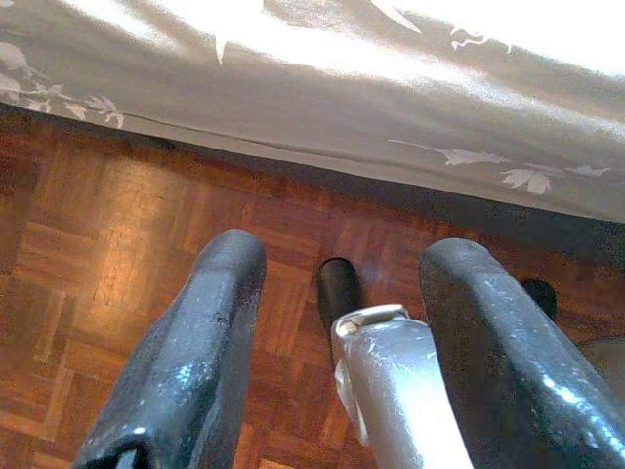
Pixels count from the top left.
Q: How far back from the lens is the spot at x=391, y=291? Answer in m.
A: Depth: 0.689 m.
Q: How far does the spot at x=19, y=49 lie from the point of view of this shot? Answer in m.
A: It's about 0.325 m away.
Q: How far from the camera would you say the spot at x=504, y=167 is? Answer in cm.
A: Depth: 34.1 cm.
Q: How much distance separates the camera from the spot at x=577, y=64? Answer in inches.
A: It's 9.2 in away.
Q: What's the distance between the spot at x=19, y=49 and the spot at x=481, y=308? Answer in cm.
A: My estimate is 41.0 cm.
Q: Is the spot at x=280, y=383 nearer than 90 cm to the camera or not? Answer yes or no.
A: yes
